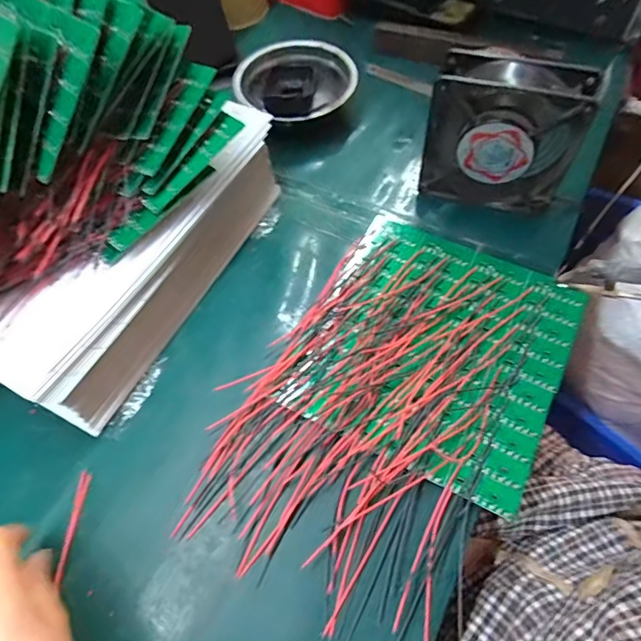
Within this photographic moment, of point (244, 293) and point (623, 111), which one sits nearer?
point (244, 293)

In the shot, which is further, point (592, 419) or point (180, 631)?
point (592, 419)

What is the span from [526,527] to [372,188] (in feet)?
1.112

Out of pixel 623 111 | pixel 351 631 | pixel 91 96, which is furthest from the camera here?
pixel 623 111

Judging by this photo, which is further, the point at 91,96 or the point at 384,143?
the point at 384,143

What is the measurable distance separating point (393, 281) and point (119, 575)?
0.294 meters

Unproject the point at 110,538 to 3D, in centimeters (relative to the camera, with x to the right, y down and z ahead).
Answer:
(-14.1, 14.6, 31.3)

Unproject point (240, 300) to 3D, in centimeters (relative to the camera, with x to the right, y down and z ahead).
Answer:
(-6.9, -1.7, 40.5)

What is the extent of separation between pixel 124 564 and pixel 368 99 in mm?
488

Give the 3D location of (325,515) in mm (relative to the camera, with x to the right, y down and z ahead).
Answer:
(3, 132, 312)

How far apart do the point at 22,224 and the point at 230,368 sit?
171 millimetres

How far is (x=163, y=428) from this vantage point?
346 mm

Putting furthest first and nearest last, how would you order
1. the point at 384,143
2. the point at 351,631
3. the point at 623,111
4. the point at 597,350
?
the point at 597,350
the point at 623,111
the point at 384,143
the point at 351,631

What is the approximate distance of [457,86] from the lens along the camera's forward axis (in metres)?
0.355

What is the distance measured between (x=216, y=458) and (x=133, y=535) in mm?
72

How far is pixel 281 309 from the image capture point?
0.401m

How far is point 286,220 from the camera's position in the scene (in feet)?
1.453

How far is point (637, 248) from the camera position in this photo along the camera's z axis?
2.500 feet

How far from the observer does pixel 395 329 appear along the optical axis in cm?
36.6

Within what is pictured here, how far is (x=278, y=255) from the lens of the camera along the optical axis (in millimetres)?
426

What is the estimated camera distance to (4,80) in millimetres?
271

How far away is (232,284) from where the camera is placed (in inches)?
16.36

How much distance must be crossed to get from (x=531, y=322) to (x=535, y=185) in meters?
0.132
